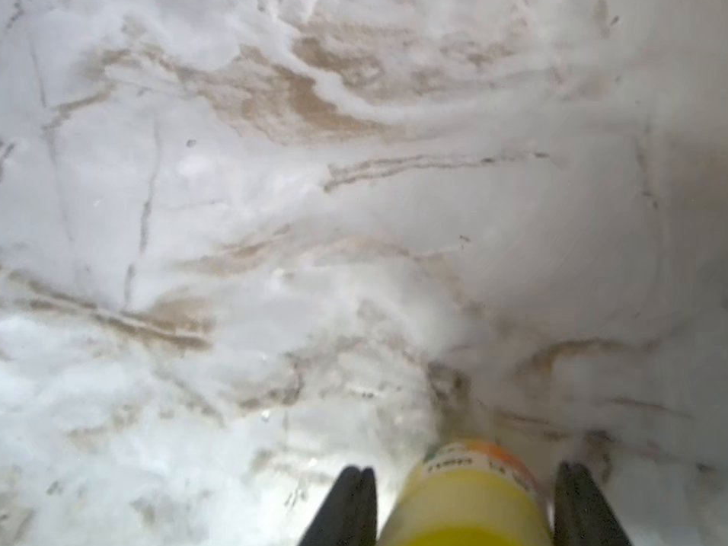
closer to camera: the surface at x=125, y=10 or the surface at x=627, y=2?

surface at x=627, y=2

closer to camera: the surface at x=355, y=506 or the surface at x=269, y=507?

surface at x=355, y=506

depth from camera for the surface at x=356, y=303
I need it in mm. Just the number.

128

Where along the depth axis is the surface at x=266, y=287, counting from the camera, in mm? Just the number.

135

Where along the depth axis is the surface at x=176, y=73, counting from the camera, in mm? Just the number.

139

